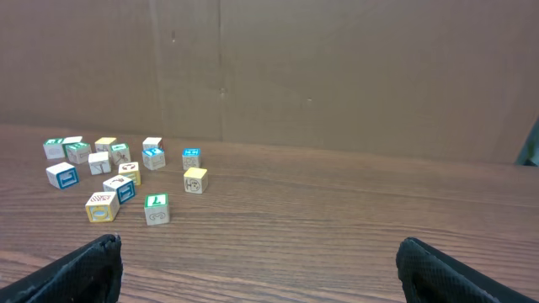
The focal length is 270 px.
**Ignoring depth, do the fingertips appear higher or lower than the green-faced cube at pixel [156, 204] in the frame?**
lower

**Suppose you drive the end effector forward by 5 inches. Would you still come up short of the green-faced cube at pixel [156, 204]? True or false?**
true

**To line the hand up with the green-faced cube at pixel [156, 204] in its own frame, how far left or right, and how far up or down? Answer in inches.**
6.0 inches to the left, 5.8 inches down

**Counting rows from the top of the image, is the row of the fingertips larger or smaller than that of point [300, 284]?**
smaller

